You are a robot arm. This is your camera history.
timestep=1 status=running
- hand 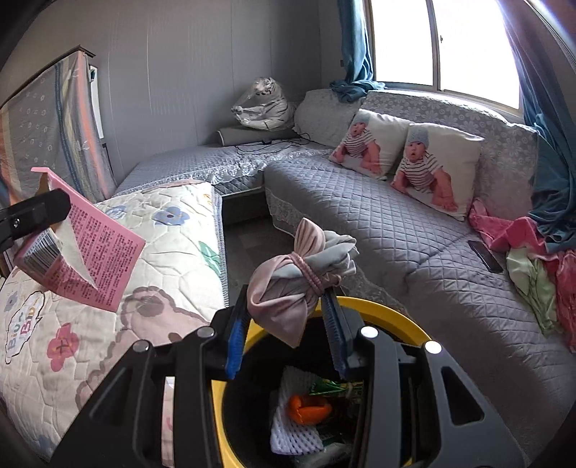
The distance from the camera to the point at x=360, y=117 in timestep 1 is 109.7cm.
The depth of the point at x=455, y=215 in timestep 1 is 67.7cm.
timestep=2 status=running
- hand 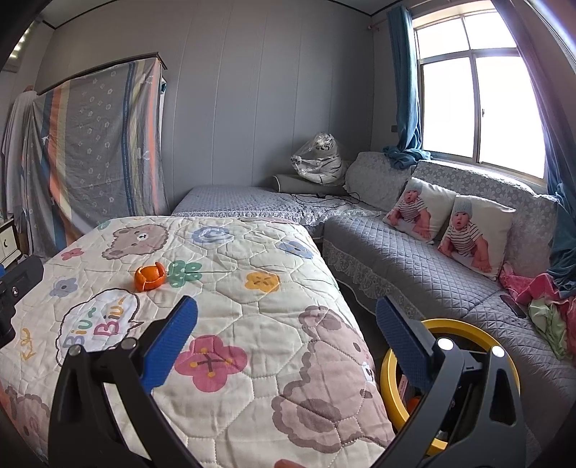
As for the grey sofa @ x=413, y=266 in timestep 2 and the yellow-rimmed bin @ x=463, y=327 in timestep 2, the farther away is the grey sofa.
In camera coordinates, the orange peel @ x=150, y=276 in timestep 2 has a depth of 33.6cm.
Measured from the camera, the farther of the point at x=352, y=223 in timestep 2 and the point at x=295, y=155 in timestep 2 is the point at x=295, y=155 in timestep 2.
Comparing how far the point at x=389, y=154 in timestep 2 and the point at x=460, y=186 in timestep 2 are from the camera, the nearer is the point at x=460, y=186 in timestep 2.
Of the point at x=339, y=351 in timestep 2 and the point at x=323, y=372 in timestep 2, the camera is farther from the point at x=339, y=351 in timestep 2.
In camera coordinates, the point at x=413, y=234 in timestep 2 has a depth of 110.7cm.
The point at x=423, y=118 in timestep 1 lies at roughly 88.6cm from the camera.
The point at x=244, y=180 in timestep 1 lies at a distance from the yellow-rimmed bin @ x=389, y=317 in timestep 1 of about 112.4cm.
